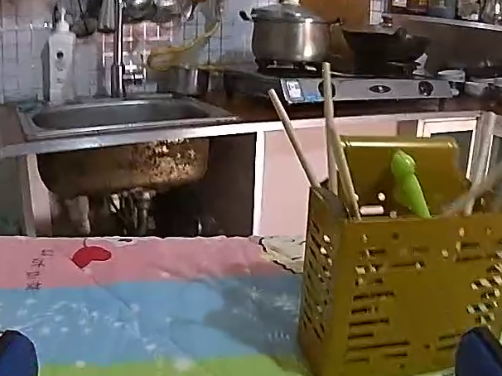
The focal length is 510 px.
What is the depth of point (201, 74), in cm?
163.2
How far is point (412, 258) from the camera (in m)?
0.326
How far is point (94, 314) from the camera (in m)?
0.414
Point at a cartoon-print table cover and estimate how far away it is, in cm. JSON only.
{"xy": [161, 328], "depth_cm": 40.4}
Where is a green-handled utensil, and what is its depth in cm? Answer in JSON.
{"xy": [411, 183], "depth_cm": 37.2}
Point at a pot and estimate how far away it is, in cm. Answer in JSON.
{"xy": [293, 34], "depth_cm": 144.9}
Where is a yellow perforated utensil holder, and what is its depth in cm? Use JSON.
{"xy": [409, 299], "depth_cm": 33.6}
